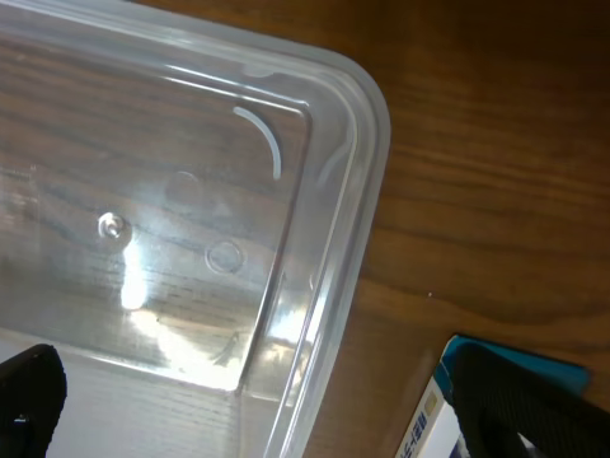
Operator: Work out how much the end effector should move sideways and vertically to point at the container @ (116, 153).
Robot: 66mm to the left, 20mm up
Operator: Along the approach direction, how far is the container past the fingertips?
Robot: 128mm
